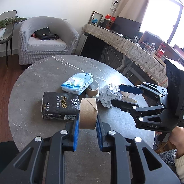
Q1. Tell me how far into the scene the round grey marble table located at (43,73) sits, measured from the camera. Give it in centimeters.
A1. 21.9cm from the camera.

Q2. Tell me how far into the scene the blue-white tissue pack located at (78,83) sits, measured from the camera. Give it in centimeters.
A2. 20.5cm from the camera.

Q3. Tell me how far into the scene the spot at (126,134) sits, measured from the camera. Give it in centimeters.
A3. 18.9cm from the camera.

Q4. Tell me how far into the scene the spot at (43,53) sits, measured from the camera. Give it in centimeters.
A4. 79.7cm from the camera.

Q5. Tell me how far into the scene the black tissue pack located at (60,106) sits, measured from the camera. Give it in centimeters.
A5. 14.7cm from the camera.

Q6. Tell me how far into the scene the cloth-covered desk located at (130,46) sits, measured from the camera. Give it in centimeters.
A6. 80.8cm from the camera.

